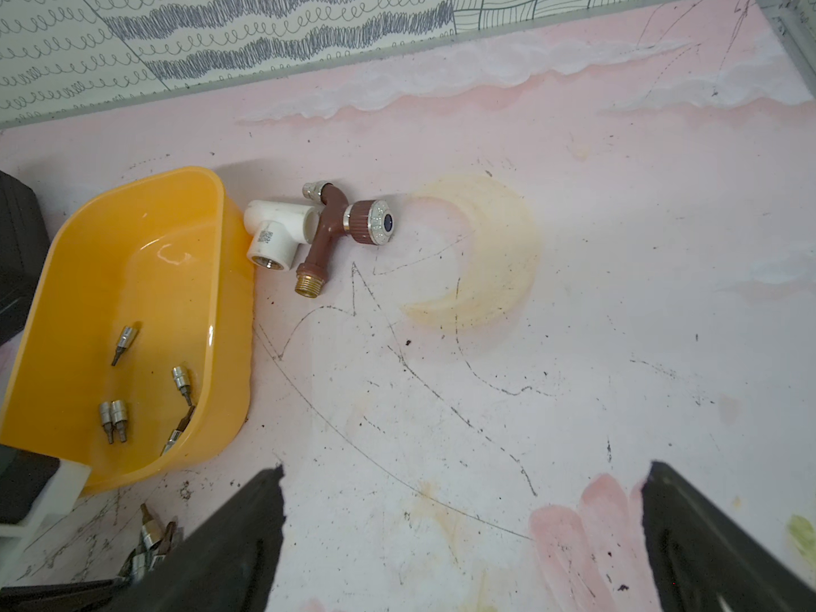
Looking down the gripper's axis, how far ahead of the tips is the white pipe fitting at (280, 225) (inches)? ~10.3 inches.
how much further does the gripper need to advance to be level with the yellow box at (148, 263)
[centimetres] ~28.6 centimetres.
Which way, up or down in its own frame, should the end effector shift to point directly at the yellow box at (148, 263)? Down.
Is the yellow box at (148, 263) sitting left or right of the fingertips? Left.
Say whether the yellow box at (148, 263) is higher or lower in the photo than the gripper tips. Higher.
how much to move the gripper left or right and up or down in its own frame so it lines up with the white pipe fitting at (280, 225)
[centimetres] Left by 16.4 centimetres; down by 3.4 centimetres.
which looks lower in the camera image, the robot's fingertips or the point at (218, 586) The point at (218, 586).
